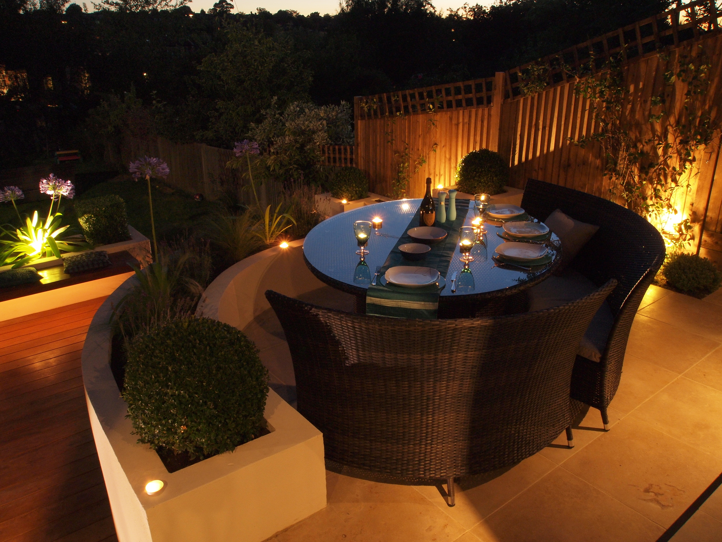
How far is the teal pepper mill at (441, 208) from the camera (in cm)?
353.9
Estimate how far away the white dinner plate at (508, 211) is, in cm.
364.3
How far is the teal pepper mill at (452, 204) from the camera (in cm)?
354.9
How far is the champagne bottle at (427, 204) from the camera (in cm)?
347.9
